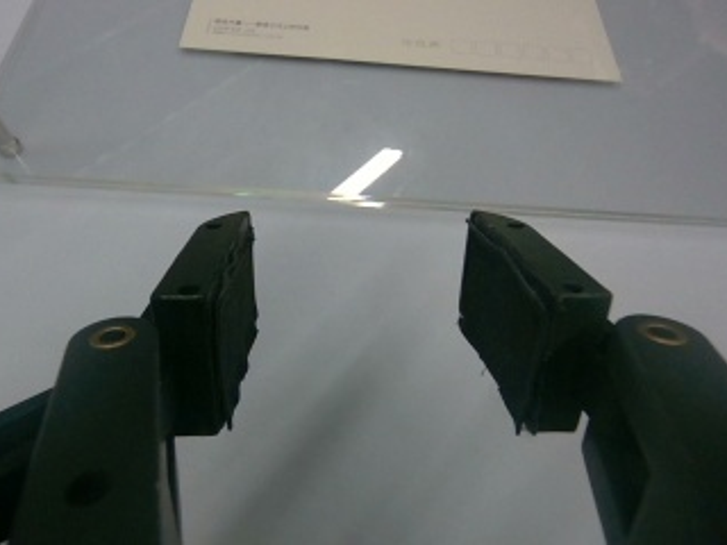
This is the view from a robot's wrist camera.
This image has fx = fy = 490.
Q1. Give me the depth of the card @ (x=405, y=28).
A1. It's 8.5 in away.

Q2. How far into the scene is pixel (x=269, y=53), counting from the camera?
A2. Close to 7.9 in.

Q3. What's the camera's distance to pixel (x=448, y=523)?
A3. Depth: 5.0 in.

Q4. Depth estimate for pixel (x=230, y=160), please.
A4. The depth is 6.8 in.

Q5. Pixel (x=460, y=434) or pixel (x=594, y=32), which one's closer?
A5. It looks like pixel (x=460, y=434) is nearer.

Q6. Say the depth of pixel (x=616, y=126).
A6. Approximately 8.0 in.

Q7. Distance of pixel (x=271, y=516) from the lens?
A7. About 4.8 in from the camera.

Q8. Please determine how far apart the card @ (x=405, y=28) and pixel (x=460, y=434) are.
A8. About 6.7 in, straight-line.

